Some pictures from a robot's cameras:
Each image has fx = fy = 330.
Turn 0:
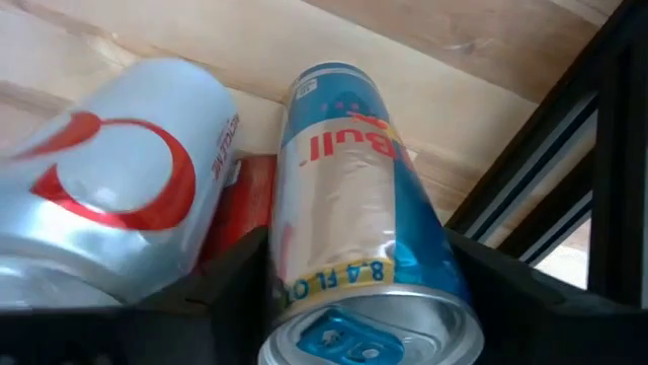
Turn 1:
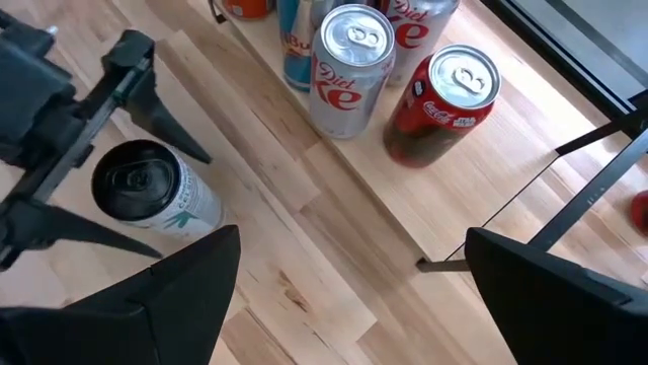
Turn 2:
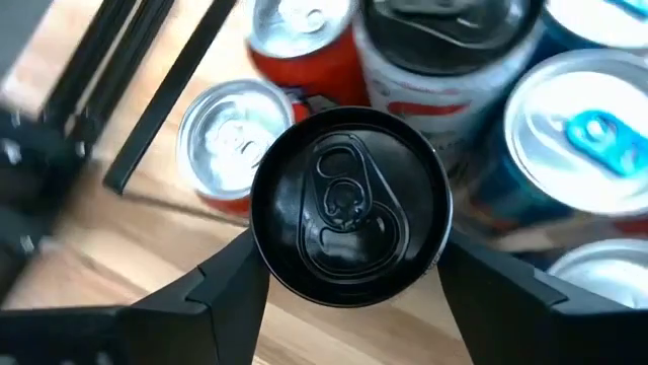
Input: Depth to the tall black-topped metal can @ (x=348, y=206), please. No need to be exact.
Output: Close to 9 cm.
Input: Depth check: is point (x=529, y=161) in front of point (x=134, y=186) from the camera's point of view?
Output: yes
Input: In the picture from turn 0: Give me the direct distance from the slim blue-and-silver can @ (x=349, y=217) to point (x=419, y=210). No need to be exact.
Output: About 2 cm apart.
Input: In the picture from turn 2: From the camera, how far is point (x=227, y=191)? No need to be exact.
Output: 14 cm from the camera.
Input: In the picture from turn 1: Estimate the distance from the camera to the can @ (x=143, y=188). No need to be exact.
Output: Close to 22 cm.
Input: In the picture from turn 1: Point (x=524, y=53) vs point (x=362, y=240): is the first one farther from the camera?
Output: yes
